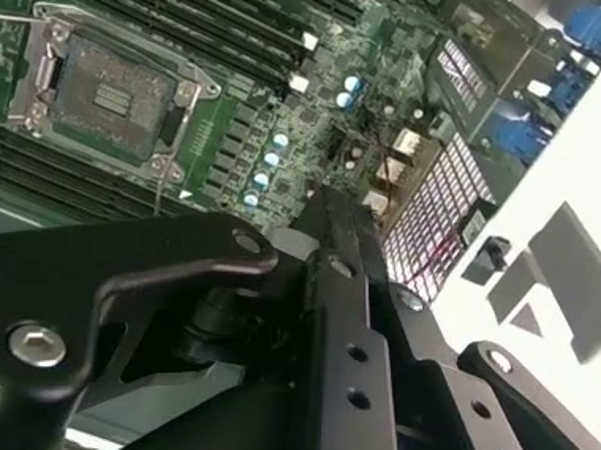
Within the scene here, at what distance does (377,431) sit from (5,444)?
0.142 feet

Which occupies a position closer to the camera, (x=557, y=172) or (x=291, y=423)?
(x=291, y=423)

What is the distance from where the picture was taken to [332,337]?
9.3 centimetres

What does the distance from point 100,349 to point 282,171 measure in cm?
27.7

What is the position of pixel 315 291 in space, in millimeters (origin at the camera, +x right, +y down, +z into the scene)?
(3, 11, 107)

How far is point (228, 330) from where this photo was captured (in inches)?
4.24

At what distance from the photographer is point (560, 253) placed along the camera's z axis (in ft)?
1.082

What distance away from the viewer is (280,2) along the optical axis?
1.045ft

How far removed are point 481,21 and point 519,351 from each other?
0.260m

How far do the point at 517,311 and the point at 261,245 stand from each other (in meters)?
0.302

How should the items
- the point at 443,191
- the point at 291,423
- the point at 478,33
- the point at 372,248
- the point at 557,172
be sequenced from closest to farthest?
the point at 291,423 → the point at 372,248 → the point at 557,172 → the point at 478,33 → the point at 443,191

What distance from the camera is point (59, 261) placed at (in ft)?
0.277

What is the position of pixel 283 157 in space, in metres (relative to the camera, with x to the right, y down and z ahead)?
(-0.009, -0.038, 0.359)

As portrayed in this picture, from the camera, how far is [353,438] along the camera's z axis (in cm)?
7.4

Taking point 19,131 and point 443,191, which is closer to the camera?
point 443,191

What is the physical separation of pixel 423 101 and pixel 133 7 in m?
0.158

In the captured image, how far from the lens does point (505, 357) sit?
0.385 feet

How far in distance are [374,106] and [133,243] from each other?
0.869ft

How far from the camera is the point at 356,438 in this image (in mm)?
74

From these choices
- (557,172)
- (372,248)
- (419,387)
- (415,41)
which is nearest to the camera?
(419,387)

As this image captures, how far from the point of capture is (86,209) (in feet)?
1.237

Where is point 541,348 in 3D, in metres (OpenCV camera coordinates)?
(0.172, 0.088, 0.444)

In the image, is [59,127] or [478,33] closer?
[478,33]
